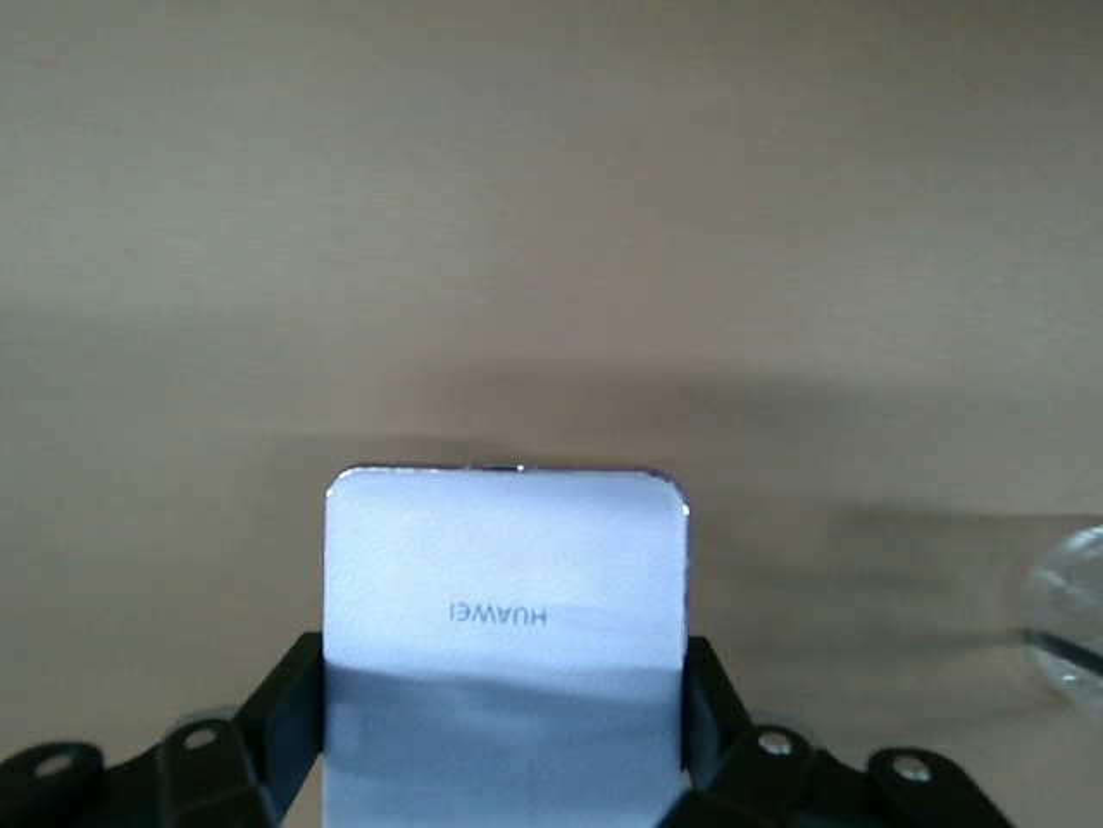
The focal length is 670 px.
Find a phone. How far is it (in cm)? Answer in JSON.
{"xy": [504, 625], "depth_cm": 13.2}
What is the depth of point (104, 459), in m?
0.198
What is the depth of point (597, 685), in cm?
13.2
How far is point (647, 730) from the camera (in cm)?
13.1
